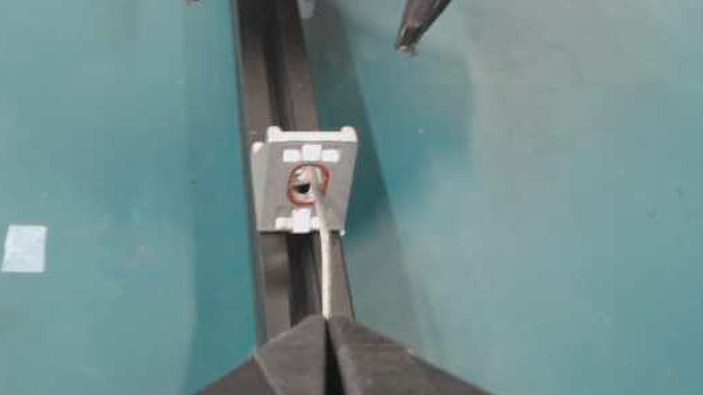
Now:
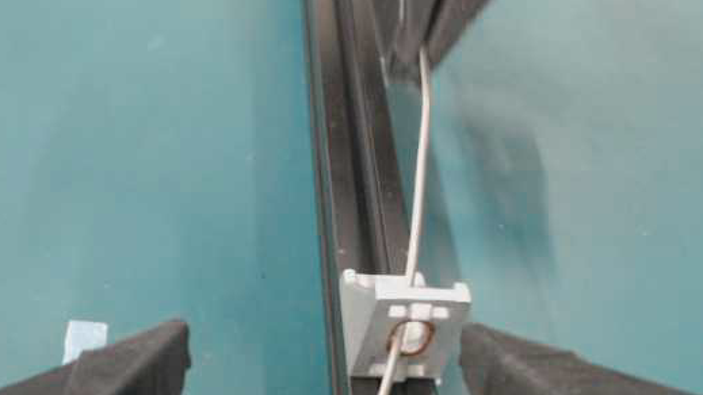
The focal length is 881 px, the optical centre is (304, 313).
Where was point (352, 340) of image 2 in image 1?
[259, 197]
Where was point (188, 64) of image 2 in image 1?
[120, 3]
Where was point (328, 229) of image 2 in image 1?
[243, 118]
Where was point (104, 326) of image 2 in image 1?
[43, 228]
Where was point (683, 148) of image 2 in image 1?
[598, 55]
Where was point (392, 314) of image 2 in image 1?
[287, 159]
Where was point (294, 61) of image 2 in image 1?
out of view
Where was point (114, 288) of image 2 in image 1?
[50, 196]
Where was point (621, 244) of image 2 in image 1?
[537, 139]
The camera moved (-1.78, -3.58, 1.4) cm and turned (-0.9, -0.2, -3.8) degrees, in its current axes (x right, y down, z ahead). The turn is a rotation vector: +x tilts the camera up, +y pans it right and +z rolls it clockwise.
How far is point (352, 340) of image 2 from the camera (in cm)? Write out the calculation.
In image 1: (259, 197)
Lens distortion: small
Without the rotation = (259, 197) rotated by (0.9, 0.2, 3.8) degrees = (270, 180)
Disparity in y = 180 - 340 = -160 px
Pixels from centre = 180 - 313 = -133 px
Depth = (focal length · move down - pixels from centre · move ahead) / disparity = (881 · (-3.58) - (-133) · 1.4) / (-160) = (-3153.98 - (-186.2)) / (-160) = -2967.78 / (-160) = 18.5 cm
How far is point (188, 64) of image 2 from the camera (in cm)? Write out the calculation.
In image 1: (120, 3)
Lens distortion: small
Without the rotation = (120, 3) rotated by (0.9, 0.2, 3.8) degrees = (144, -24)
Disparity in y = -24 - 64 = -88 px
Pixels from centre = -24 - 313 = -337 px
Depth = (focal length · move down - pixels from centre · move ahead) / disparity = (881 · (-3.58) - (-337) · 1.4) / (-88) = (-3153.98 - (-471.8)) / (-88) = -2682.18 / (-88) = 30.5 cm
